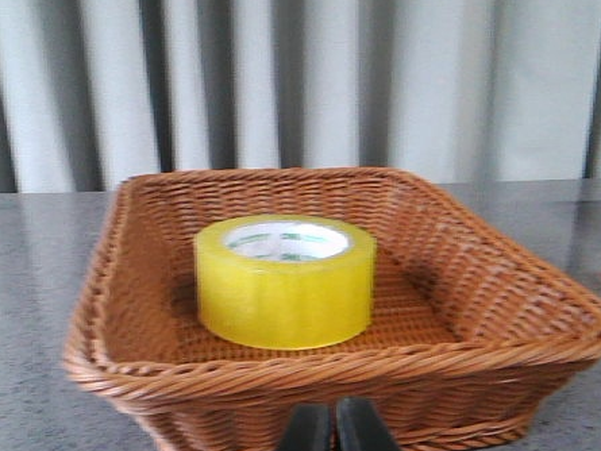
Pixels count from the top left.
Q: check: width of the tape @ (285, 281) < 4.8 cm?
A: no
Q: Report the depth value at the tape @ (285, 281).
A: 35.9 cm
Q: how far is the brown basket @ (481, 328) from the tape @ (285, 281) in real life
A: 11.7 cm
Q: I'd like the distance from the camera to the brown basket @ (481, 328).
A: 38.3 cm
